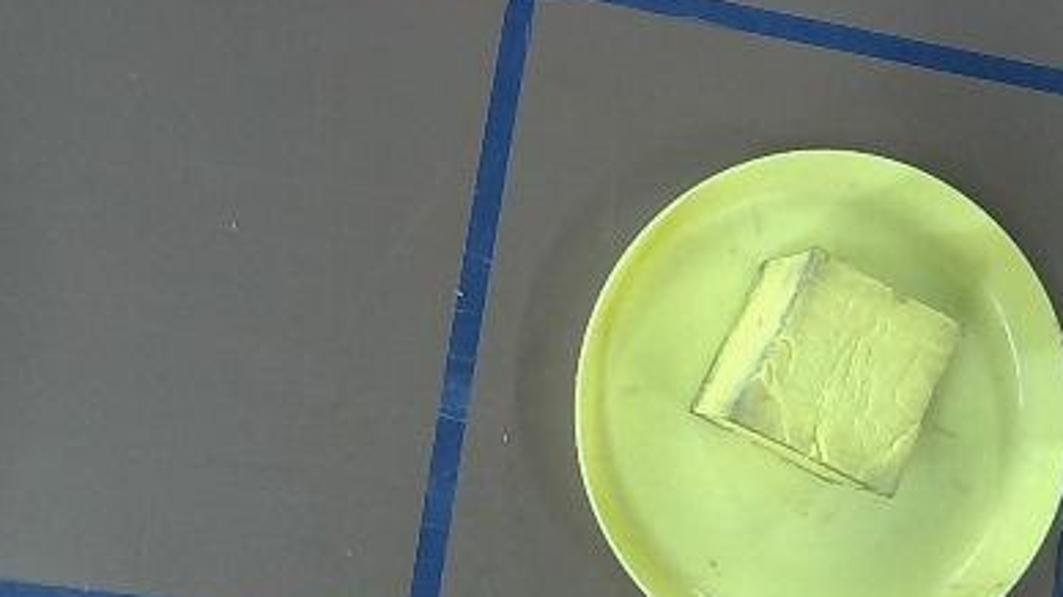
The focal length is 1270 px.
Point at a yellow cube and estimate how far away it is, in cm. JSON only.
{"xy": [831, 373], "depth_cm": 40.1}
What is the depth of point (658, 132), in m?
0.459
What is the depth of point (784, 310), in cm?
40.4
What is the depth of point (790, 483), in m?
0.455
